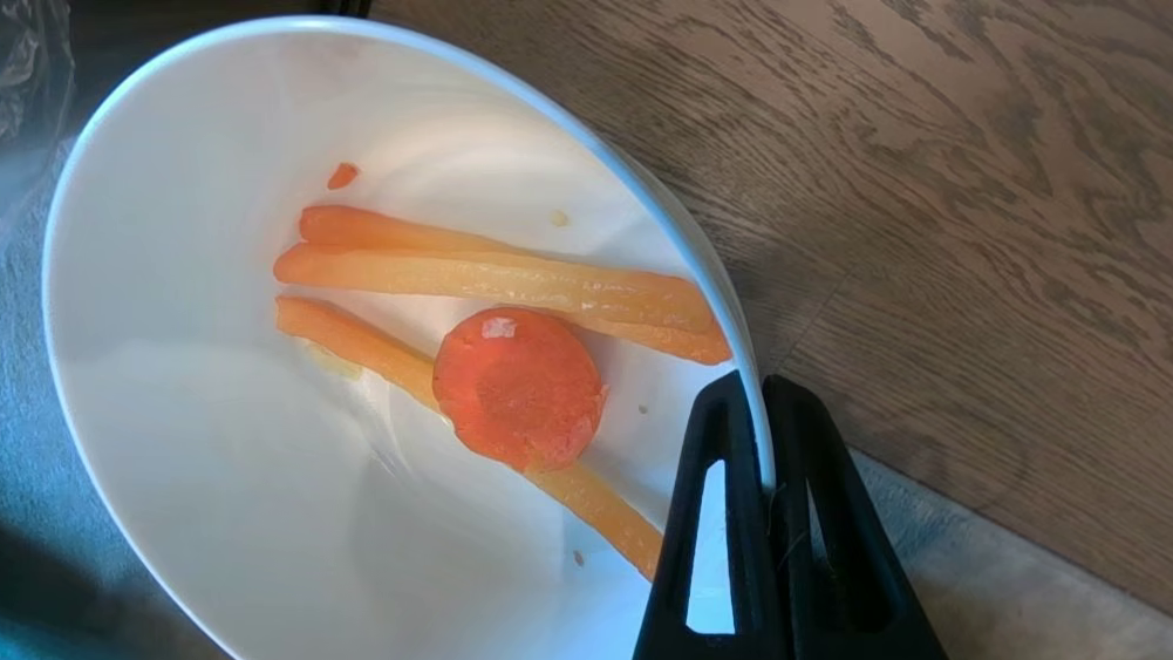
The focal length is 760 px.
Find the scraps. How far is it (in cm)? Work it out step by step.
Location: (507, 353)
Edge pixels: (439, 353), (600, 419)
Span in pixels = sqrt((600 - 439)**2 + (419 - 353)**2) = 174 px
Real span ~ 3.2 cm
Depth = focal length * real span / span in pixels = 760 * 3.2 / 174 = 14.0 cm
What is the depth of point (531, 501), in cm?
16.6
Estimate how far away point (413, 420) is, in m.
0.161
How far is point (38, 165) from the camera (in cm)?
31.1
